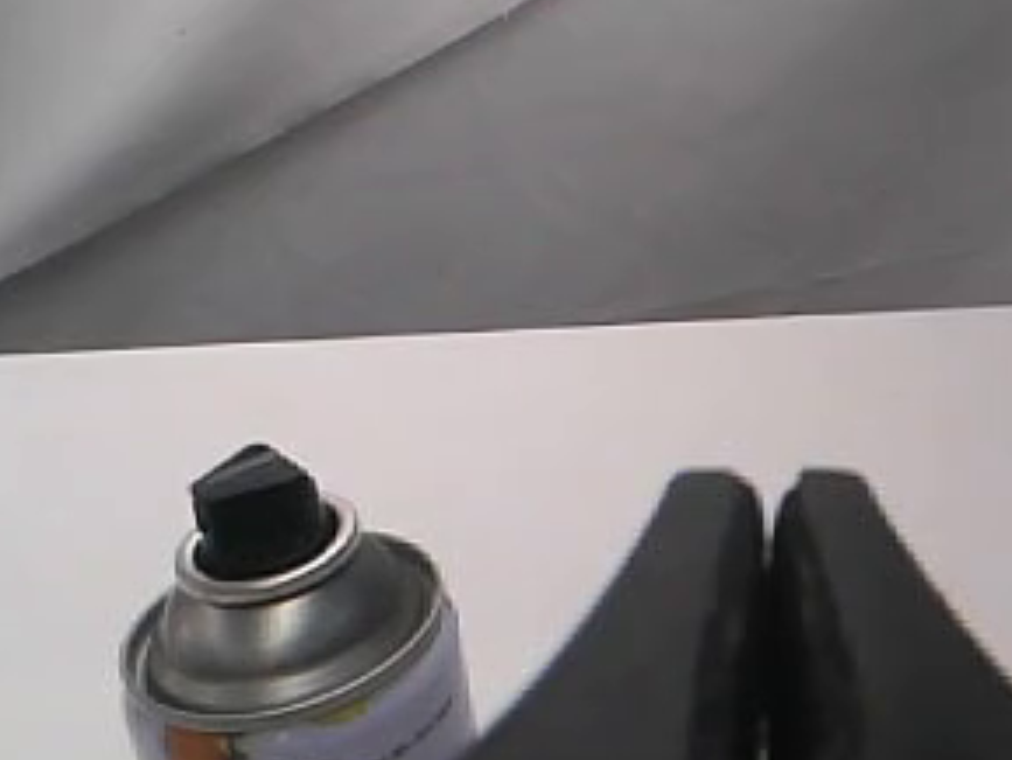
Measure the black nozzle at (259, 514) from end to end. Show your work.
True size ~ 2.4 cm
Endpoints: (253, 446), (266, 575)
Size in pixels = sqrt((266 - 253)**2 + (575 - 446)**2) = 130 px
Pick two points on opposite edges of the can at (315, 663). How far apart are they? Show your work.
True size ~ 5.7 cm
Endpoints: (129, 712), (458, 627)
Size in pixels = sqrt((458 - 129)**2 + (712 - 627)**2) = 340 px
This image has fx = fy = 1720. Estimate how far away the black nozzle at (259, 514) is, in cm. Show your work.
Depth = focal length * true size / size in pixels = 1720 * 2.4 / 130 = 31.8 cm
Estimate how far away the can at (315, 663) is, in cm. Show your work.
Depth = focal length * true size / size in pixels = 1720 * 5.7 / 340 = 28.8 cm
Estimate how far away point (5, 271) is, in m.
1.034
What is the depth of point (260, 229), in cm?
102.9
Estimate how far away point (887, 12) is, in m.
0.966
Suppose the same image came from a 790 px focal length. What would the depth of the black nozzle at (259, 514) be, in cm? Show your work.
Depth = focal length * true size / size in pixels = 790 * 2.4 / 130 = 14.6 cm
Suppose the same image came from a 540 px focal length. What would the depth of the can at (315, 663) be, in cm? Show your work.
Depth = focal length * true size / size in pixels = 540 * 5.7 / 340 = 9.1 cm
